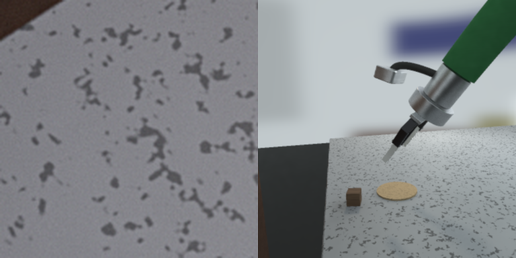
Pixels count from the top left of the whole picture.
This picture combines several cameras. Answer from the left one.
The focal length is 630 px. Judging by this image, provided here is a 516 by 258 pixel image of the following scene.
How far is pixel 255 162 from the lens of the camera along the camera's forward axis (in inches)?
11.06

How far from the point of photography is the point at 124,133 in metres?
0.276

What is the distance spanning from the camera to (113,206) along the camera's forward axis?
25.9 cm

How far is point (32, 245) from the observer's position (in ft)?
0.802
